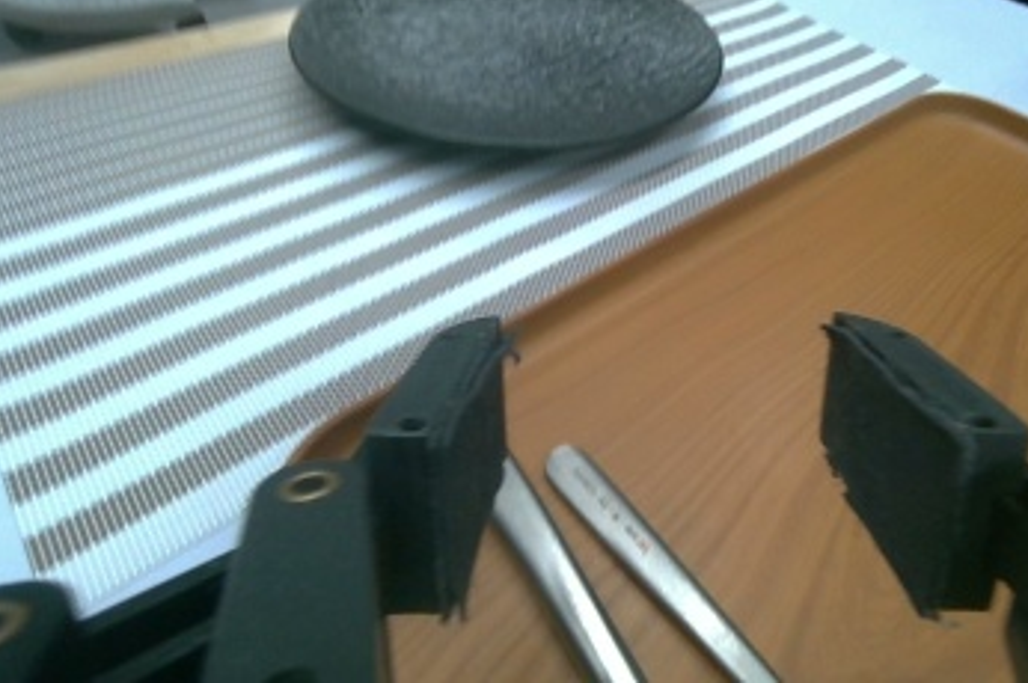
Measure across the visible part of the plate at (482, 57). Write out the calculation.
Actual size: about 19.6 cm
Edges: (295, 59), (720, 59)
Size in the image = 720 - 295 = 425 px
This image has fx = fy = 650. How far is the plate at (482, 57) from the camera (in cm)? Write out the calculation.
Distance = focal length * actual size / size in the image = 650 * 19.6 / 425 = 30.0 cm
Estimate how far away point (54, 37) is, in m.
1.448
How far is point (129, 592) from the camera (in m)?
0.150
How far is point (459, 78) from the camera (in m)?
0.306
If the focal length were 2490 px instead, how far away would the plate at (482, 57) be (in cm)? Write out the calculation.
Distance = focal length * actual size / size in the image = 2490 * 19.6 / 425 = 114.8 cm
